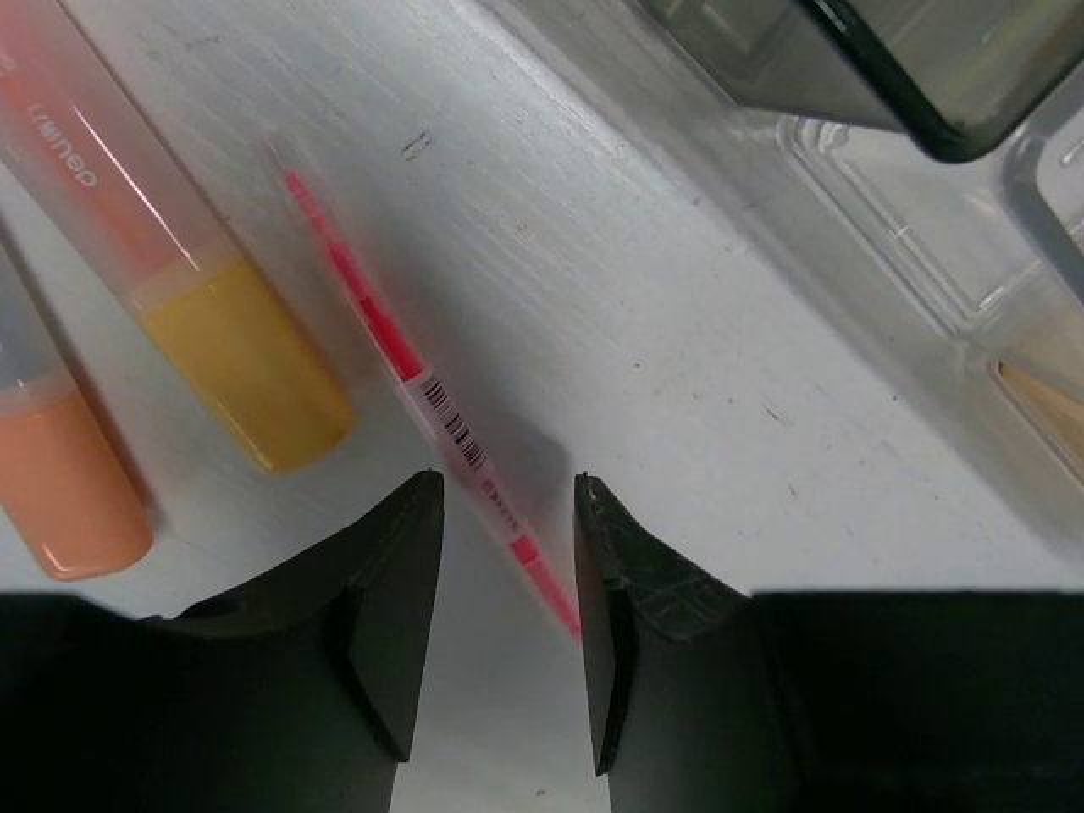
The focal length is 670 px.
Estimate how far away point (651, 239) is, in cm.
14.0
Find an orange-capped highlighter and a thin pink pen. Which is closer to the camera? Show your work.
Orange-capped highlighter: pixel (80, 148), depth ≈ 10.9 cm
Thin pink pen: pixel (419, 388), depth ≈ 14.9 cm
Comparison: 10.9 < 14.9
Answer: orange-capped highlighter
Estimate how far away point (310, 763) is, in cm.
6.9
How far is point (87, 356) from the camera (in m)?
0.139
